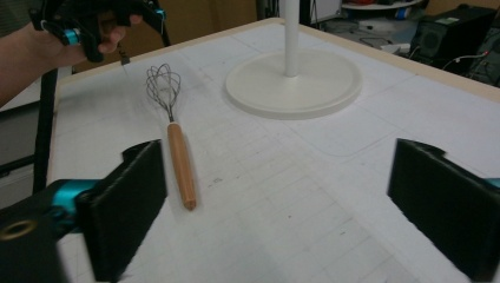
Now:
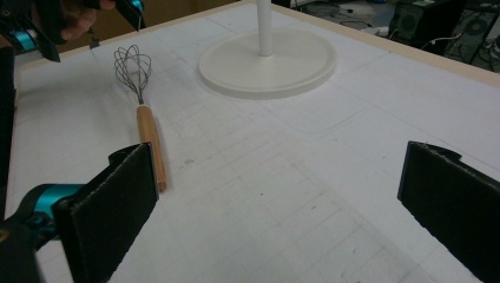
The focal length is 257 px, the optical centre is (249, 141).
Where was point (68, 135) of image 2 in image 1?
[103, 148]
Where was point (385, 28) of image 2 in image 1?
[405, 45]
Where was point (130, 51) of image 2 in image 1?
[161, 69]
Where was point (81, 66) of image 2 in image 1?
[114, 81]
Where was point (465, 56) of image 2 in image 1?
[492, 74]
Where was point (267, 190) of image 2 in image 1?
[295, 213]
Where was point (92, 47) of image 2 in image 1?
[123, 64]
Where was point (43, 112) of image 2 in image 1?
[79, 125]
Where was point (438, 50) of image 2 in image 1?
[462, 68]
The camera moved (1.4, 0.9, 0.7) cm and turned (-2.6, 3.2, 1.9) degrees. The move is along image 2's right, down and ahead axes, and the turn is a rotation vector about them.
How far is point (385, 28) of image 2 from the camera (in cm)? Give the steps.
In image 1: (405, 45)
Lens distortion: small
Corrected for the turn = (405, 45) rotated by (2.6, -3.2, -1.9) degrees = (385, 30)
Disparity in y = 30 - 28 = 2 px, too small to triangulate
Depth by eye ≈ 171.8 cm
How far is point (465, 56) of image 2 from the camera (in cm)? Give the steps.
In image 1: (492, 74)
Lens distortion: small
Corrected for the turn = (492, 74) rotated by (2.6, -3.2, -1.9) degrees = (467, 57)
Disparity in x = 467 - 465 = 2 px, too small to triangulate
Depth by eye ≈ 139.6 cm
